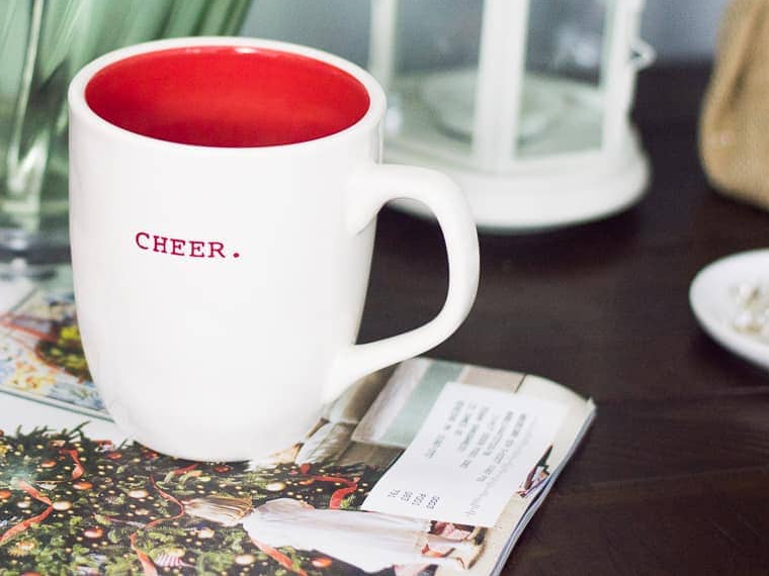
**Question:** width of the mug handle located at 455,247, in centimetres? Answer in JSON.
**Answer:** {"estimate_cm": 3.8}

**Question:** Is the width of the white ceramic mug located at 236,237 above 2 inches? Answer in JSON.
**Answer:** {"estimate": true}

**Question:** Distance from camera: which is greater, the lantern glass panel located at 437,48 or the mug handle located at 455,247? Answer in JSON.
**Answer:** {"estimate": "lantern glass panel"}

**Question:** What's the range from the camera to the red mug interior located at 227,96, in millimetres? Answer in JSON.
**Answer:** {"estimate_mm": 656}

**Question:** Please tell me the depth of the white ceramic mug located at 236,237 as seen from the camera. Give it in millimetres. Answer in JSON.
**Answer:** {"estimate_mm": 590}

